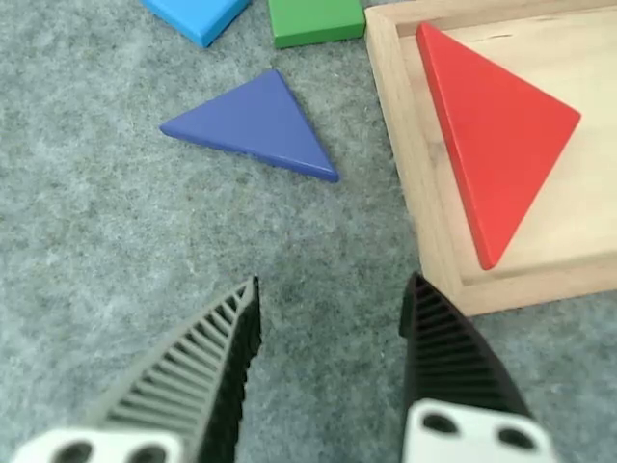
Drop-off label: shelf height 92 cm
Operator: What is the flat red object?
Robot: It is a red triangular piece.
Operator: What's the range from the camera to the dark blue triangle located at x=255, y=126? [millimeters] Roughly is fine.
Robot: about 128 millimeters
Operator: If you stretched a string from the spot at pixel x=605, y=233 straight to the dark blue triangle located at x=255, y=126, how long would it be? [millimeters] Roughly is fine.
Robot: about 104 millimeters
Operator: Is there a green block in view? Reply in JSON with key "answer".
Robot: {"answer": "yes"}
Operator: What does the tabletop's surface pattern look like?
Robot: It has a mottled grey pattern.
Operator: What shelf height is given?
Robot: 92 cm
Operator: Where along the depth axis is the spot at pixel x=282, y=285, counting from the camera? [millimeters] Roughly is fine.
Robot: about 120 millimeters
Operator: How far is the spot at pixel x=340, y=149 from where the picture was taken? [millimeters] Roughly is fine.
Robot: about 131 millimeters
